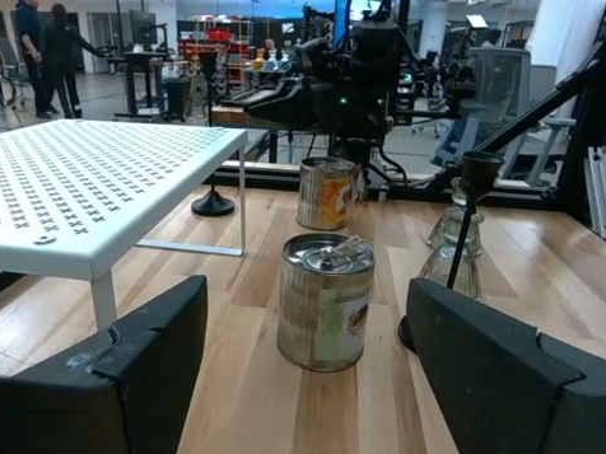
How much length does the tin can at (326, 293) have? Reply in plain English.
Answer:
The longest side of the tin can at (326, 293) is approximately 4.4 inches.
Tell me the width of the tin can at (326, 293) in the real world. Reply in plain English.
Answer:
A gripper closing on the tin can at (326, 293) needs an opening of about 2.7 inches.
